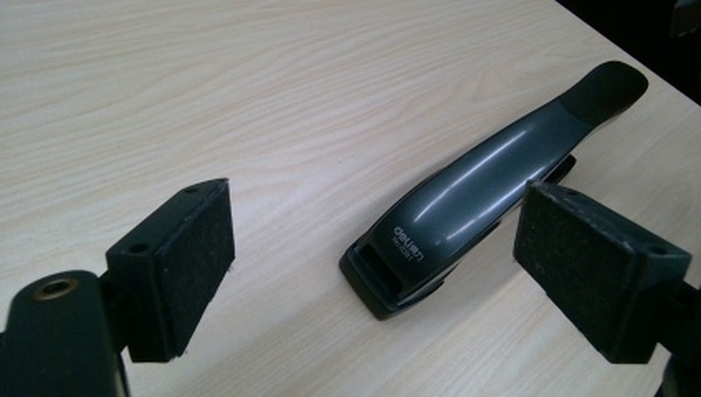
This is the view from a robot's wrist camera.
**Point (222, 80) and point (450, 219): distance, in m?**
0.209 m.

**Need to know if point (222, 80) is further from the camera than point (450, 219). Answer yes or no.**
Yes.

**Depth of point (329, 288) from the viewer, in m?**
0.212 m.

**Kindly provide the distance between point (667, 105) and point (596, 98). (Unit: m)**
0.307 m.

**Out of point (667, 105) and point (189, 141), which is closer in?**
Point (189, 141).

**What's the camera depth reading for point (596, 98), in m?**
0.224 m.

